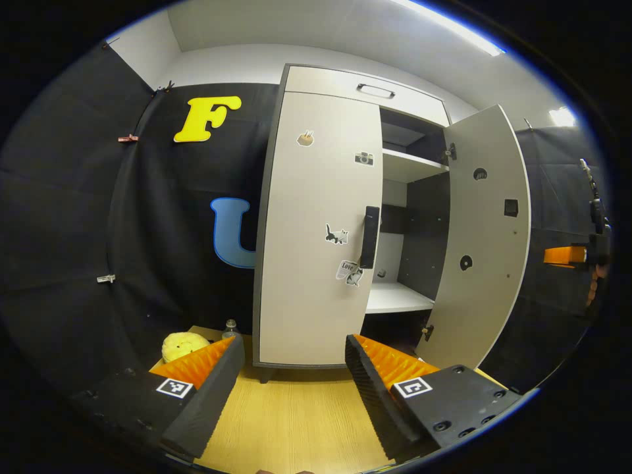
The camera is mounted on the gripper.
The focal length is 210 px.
line length the yellow plush located at 184,343 to the cabinet located at 332,216 (centimetres) ... 66.4
the yellow plush located at 184,343 or the dark handle located at 370,226 farther away ... yellow plush
point 290,309 depth value (centimetres) ... 46.4
the cabinet located at 332,216 camera distance (centimetres) ... 45.9
point 369,127 depth estimate (centimetres) ... 46.7
the bottle located at 230,328 depth (from camera) (centimetres) ... 58.3
